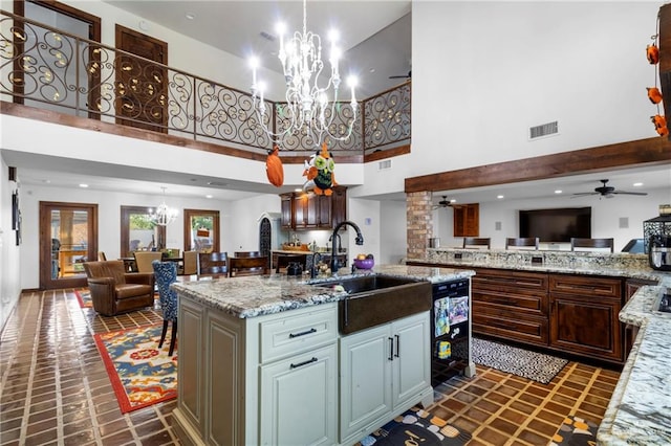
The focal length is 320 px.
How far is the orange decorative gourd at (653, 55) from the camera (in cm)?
151.5
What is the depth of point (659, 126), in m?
1.955
